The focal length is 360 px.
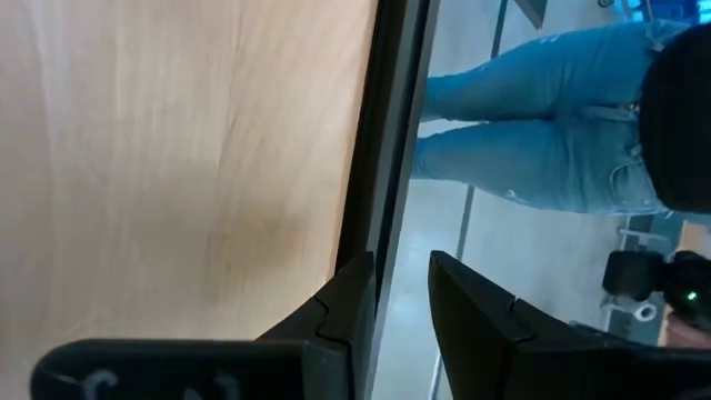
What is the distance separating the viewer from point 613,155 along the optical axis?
57.6 cm

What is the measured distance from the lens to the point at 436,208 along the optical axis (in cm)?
159.0

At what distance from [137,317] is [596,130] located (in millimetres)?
702

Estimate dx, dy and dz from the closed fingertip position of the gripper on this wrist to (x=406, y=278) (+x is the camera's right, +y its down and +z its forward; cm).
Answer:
(18.8, 29.3, 139.4)

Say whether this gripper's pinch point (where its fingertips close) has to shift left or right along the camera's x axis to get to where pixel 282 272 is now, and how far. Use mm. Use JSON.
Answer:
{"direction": "left", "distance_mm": 35}

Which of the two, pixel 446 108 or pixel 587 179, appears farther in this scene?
pixel 446 108

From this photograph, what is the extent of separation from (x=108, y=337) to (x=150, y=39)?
6.8 cm

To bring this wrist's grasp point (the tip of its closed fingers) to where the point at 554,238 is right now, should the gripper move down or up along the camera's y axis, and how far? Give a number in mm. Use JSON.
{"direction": "down", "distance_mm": 239}

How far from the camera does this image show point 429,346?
1.712 m

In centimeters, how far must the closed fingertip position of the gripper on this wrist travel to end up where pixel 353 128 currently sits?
5.2

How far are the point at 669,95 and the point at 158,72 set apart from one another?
2.194 feet

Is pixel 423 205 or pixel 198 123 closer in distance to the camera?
pixel 198 123

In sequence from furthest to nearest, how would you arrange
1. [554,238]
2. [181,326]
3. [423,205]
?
[554,238] > [423,205] > [181,326]

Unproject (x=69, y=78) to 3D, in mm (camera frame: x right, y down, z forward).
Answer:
(-56, -24, 69)

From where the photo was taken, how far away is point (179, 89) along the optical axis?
0.277ft

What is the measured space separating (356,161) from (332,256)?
36mm

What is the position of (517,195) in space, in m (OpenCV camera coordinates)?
(0.317, -0.017, 0.719)

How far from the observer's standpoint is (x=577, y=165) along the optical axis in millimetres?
613

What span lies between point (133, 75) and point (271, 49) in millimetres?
37

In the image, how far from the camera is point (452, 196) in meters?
1.674

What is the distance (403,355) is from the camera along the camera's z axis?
1575 mm

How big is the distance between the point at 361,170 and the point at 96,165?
0.081 meters

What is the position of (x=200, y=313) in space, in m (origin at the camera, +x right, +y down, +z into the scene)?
(-0.043, 0.030, 0.098)

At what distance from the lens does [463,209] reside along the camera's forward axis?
1.767 meters

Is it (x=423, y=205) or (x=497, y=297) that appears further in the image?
(x=423, y=205)

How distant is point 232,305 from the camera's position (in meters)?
0.105

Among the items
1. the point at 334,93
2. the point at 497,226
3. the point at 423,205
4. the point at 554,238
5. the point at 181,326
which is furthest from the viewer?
the point at 554,238
